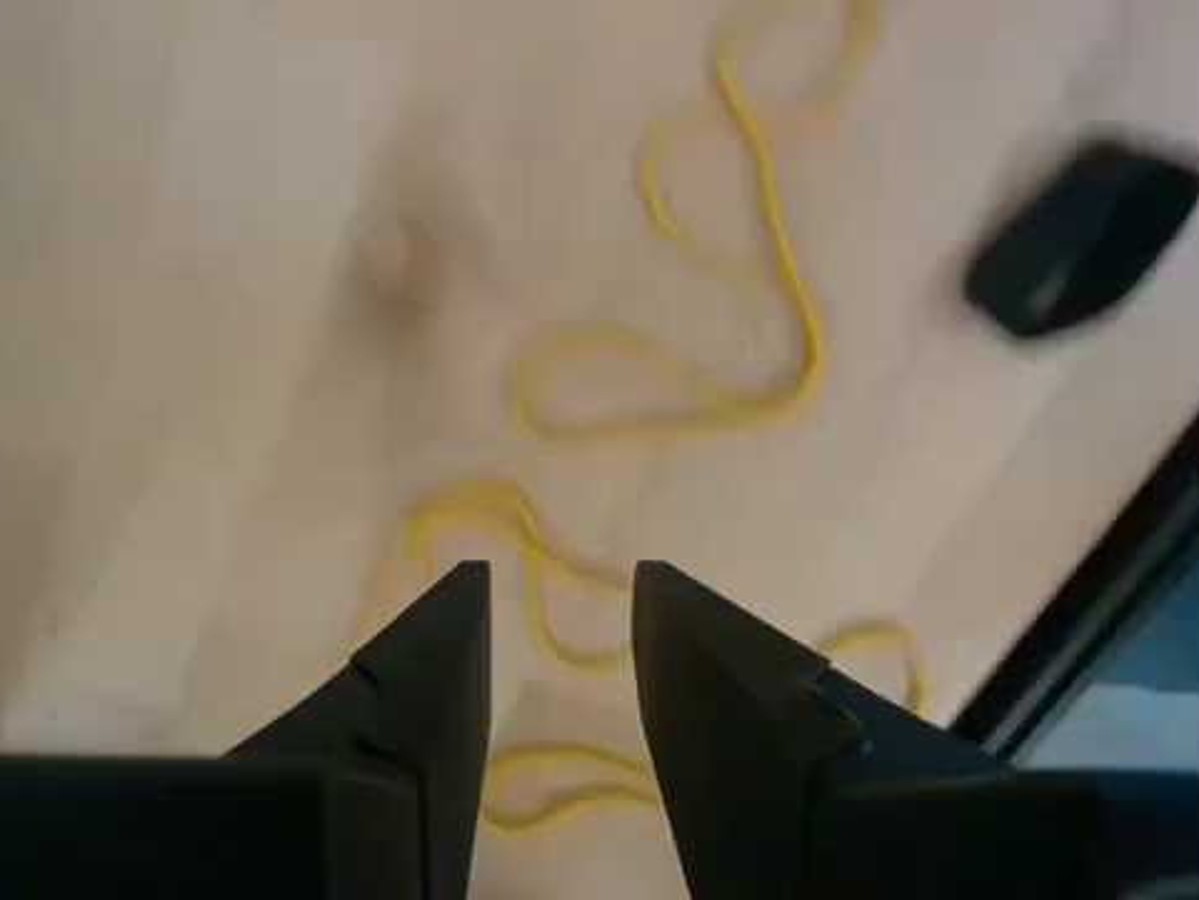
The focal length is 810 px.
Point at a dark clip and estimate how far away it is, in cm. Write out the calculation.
Location: (1082, 231)
Opposite edges: (1038, 190), (1133, 285)
Span in pixels = sqrt((1133 - 1038)^2 + (285 - 190)^2) = 134 px
Real span ≈ 3.1 cm
Depth = focal length * real span / span in pixels = 810 * 3.1 / 134 = 18.7 cm
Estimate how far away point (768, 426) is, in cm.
21.7
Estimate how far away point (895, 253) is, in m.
0.20
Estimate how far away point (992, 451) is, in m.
0.23
